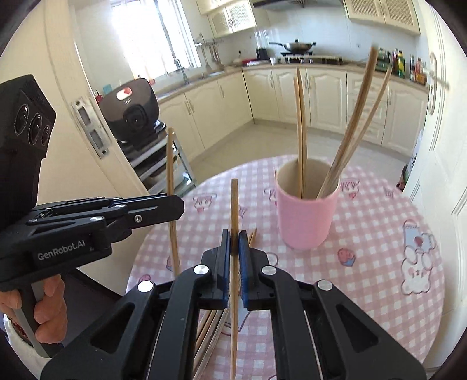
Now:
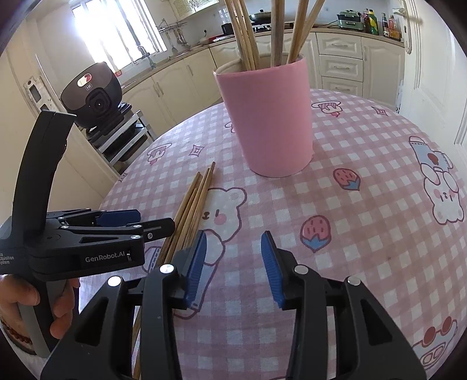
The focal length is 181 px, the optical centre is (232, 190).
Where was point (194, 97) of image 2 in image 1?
[222, 119]
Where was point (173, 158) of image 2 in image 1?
[220, 212]
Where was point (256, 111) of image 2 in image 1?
[299, 218]
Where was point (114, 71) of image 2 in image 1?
[148, 79]
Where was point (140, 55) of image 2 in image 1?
[175, 68]
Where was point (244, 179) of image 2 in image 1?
[277, 247]
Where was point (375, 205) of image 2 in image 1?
[360, 278]
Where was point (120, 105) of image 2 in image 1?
[155, 123]
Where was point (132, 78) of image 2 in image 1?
[164, 88]
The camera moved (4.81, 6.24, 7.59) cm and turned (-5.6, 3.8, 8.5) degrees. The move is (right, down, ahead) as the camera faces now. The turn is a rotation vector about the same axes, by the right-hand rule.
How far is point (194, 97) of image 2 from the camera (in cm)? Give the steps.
Same point in image 1: (222, 119)
Lens distortion: too large to triangulate
Depth by eye ≈ 171.0 cm
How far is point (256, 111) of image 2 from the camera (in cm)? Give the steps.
Same point in image 1: (299, 218)
Lens distortion: too large to triangulate
Depth by eye ≈ 12.7 cm
